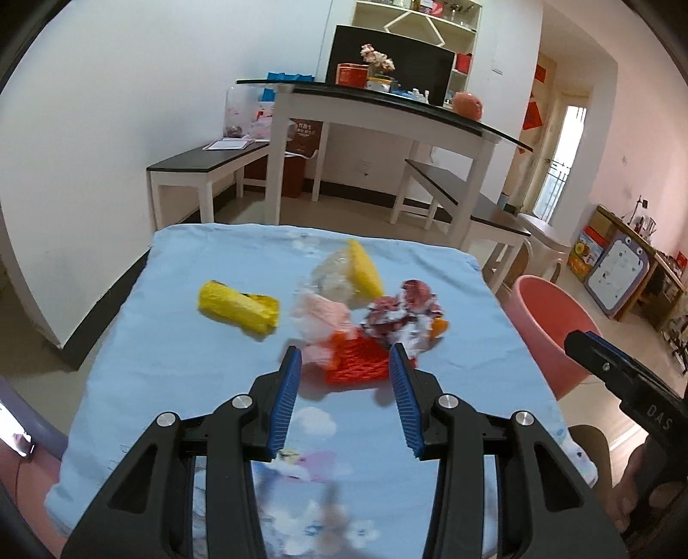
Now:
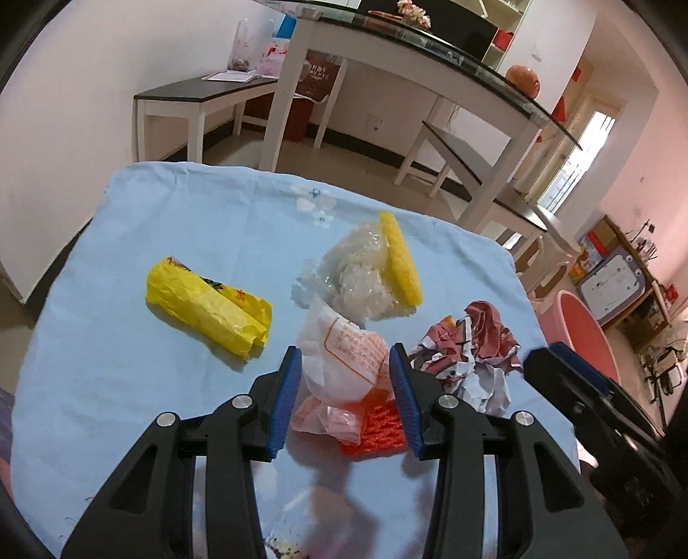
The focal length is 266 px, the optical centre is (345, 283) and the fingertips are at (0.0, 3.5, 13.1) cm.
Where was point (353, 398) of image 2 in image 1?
[325, 337]
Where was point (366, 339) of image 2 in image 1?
[333, 304]
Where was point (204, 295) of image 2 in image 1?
[237, 296]
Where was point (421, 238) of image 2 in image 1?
[387, 256]
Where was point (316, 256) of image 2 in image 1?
[306, 273]
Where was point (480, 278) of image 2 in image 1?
[441, 278]
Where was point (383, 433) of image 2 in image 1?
[352, 367]
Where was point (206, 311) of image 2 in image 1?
[239, 305]
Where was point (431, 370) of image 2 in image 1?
[374, 320]
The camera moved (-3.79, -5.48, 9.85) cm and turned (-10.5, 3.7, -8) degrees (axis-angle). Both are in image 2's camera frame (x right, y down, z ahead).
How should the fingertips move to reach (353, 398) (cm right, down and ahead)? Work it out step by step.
In image 1: (325, 337)
Lens distortion: small
Without the rotation = (325, 337) rotated by (10.5, -3.7, 8) degrees = (304, 283)
Parallax in y = 283 - 398 = -115 px
Pixels from centre = 283 - 283 = 0 px
Depth = (focal length × move down - pixels from centre × move ahead) / parallax = (266 × (-5.48) - 0 × 9.85) / (-115) = (-1457.68 - 0) / (-115) = -1457.68 / (-115) = 12.7 cm
Right of the camera ≈ 0.4 cm
Down from the camera ≈ 5.9 cm
Offset = (right, down, depth) - fingertips = (0.4, 5.9, 12.7) - (0.0, 3.5, 13.1) = (0.4, 2.4, -0.4) cm
Would closing now pinch that exact spot? no
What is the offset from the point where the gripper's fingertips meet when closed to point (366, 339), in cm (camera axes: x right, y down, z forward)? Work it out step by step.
In image 1: (333, 304)
Lens distortion: small
Without the rotation = (333, 304) rotated by (10.5, -3.7, 8) degrees = (316, 252)
Parallax in y = 252 - 339 = -87 px
Pixels from centre = 252 - 283 = -31 px
Depth = (focal length × move down - pixels from centre × move ahead) / parallax = (266 × (-5.48) - (-31) × 9.85) / (-87) = (-1457.68 - (-305.35)) / (-87) = -1152.33 / (-87) = 13.2 cm
Right of the camera = (x - centre x) × depth / focal length = (366 - 345) × 13.2 / 266 = 1.0 cm
Down from the camera = (y - centre y) × depth / focal length = (339 - 283) × 13.2 / 266 = 2.8 cm
Offset = (right, down, depth) - fingertips = (1.0, 2.8, 13.2) - (0.0, 3.5, 13.1) = (1.0, -0.7, 0.1) cm
Would closing now pinch that exact spot? yes
